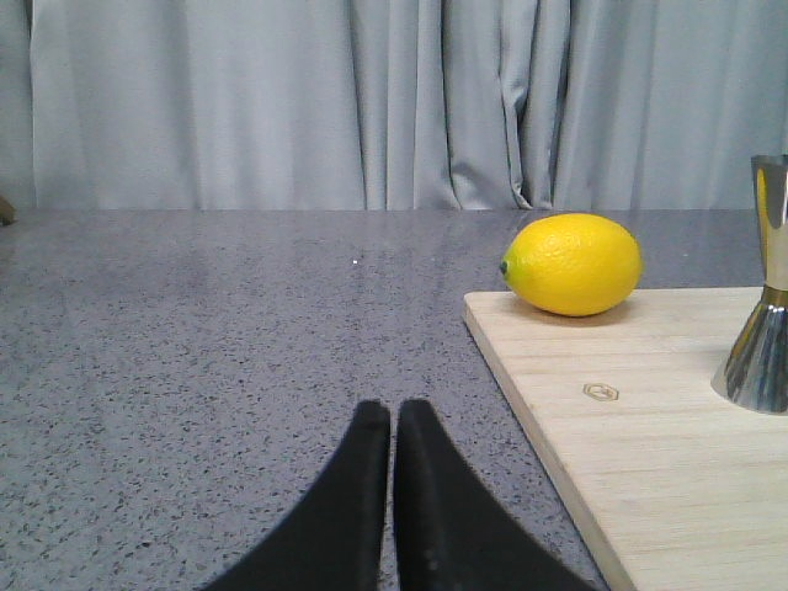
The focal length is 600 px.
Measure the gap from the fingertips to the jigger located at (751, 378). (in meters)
About 0.242m
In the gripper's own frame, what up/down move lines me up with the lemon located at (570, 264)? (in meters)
Down by 0.049m
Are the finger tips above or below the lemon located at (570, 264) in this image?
Below
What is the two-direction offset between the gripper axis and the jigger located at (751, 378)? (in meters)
Right by 0.171m, down by 0.077m
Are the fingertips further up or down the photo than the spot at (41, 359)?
Down
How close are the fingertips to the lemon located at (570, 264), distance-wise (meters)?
About 0.262m
